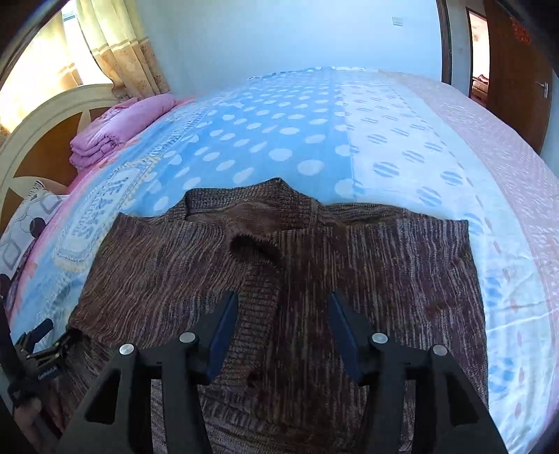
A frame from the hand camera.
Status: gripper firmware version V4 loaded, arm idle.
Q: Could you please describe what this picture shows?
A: A dark brown knitted garment is spread out on a bed with a patterned cover, with black gripper fingers in the foreground and a folded pink blanket near the headboard.
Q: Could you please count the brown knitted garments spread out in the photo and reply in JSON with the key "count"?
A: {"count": 1}
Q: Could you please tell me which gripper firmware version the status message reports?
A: V4
Q: i need the depth for the brown knit cardigan at (x=280, y=279)
Answer in a sentence.
A: Its depth is about 14.8 cm.
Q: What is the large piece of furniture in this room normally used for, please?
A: Sleeping or resting
